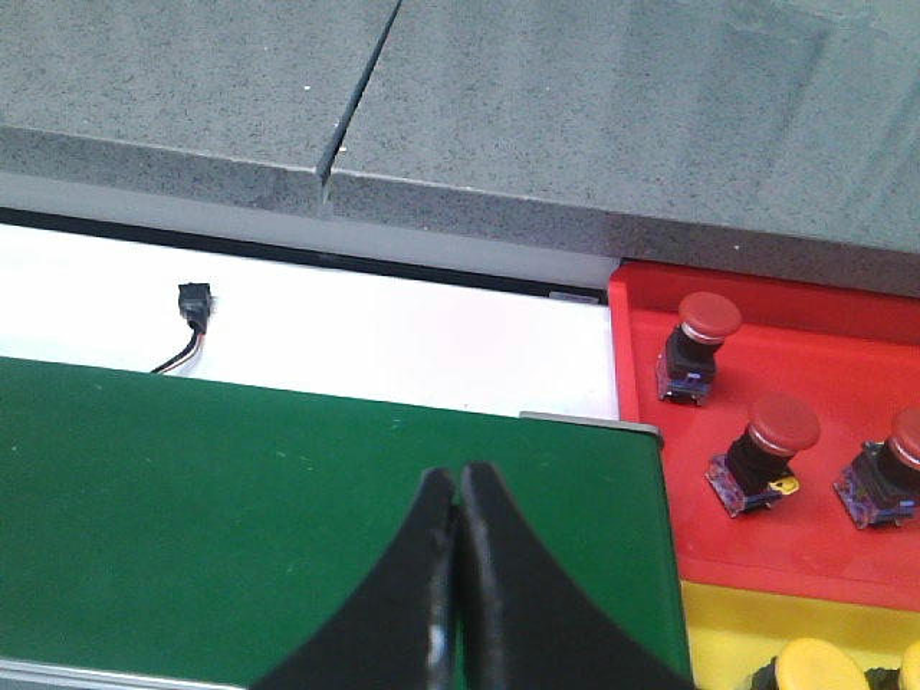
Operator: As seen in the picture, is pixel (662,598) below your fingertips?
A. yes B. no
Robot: A
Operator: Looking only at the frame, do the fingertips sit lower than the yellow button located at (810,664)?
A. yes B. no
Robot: B
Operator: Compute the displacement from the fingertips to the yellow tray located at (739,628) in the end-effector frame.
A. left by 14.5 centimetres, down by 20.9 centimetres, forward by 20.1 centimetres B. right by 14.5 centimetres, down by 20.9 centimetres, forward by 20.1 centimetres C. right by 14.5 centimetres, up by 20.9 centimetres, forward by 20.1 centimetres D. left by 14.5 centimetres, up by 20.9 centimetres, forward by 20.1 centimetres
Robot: B
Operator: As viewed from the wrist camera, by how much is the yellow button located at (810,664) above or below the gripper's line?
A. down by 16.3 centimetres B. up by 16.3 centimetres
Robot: A
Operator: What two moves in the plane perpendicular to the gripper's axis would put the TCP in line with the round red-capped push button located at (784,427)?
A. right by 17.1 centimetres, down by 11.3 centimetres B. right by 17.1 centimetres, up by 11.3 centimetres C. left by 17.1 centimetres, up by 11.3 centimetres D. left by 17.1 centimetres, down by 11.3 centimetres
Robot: A
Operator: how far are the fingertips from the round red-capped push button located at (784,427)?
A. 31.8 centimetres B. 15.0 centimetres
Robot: A
